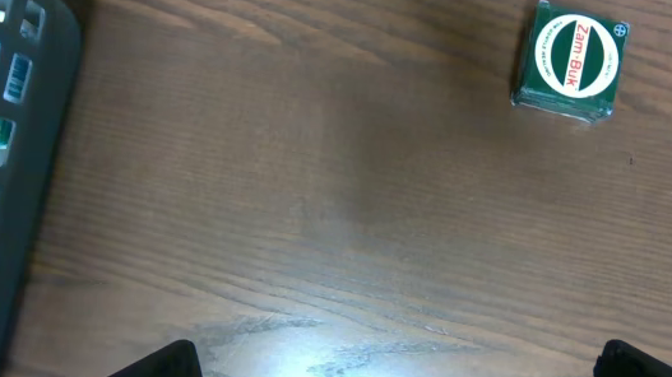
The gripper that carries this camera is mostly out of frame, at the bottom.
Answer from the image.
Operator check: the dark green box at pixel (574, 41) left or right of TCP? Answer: right
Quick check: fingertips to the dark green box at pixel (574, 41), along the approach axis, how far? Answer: approximately 0.221 meters
